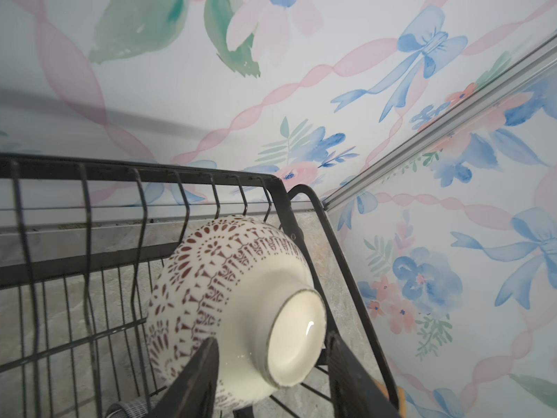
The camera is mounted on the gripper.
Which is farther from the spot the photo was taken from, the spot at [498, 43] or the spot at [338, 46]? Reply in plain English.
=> Looks like the spot at [498, 43].
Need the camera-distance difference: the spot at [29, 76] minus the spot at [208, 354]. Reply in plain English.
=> Depth difference is 4 inches.
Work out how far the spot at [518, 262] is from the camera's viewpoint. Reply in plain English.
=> About 18 inches from the camera.
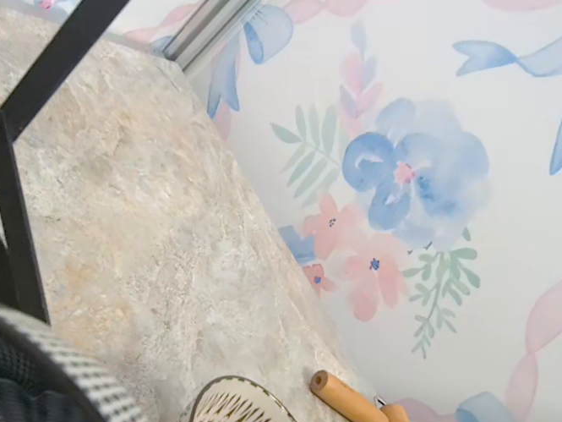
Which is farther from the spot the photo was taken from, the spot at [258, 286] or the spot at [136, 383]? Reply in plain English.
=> Looks like the spot at [258, 286].
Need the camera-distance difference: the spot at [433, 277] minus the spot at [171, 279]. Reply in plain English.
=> Depth difference is 9 inches.
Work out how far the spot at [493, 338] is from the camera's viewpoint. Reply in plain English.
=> About 25 inches from the camera.
